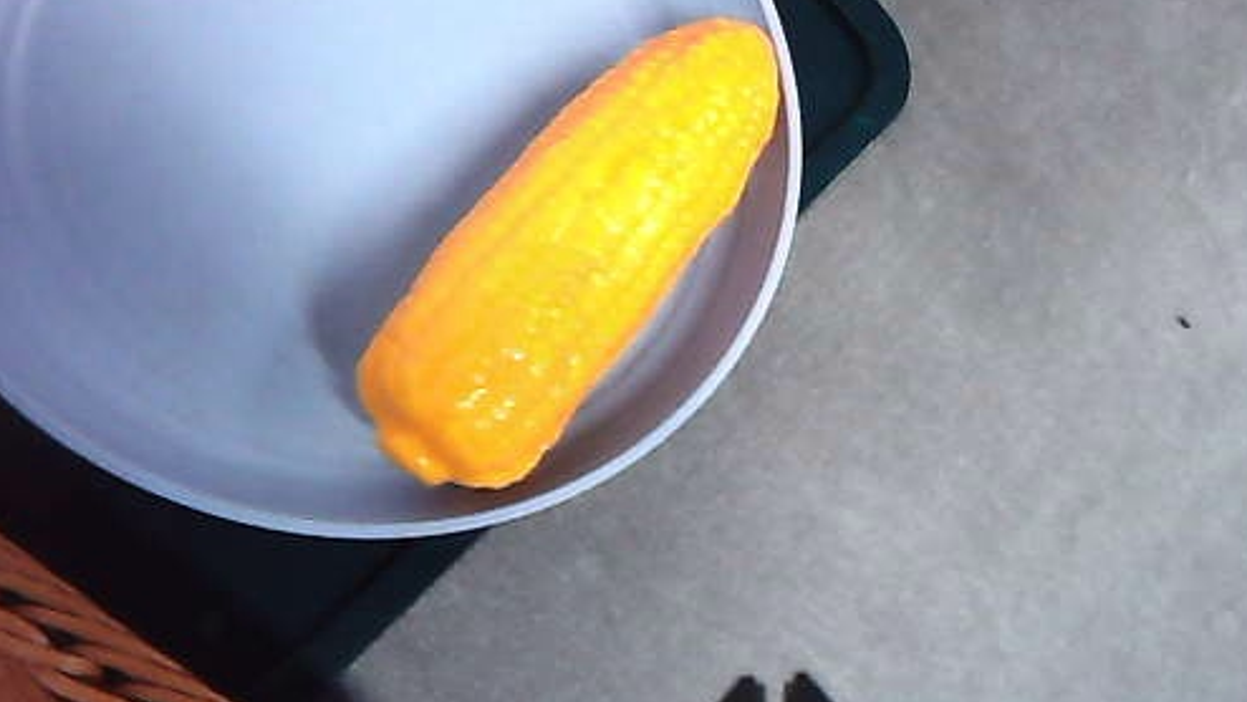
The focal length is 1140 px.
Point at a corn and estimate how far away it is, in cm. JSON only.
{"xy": [574, 248], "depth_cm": 25.0}
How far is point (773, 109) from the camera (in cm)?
29.4
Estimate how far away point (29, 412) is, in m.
0.227
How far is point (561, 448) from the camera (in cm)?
27.4
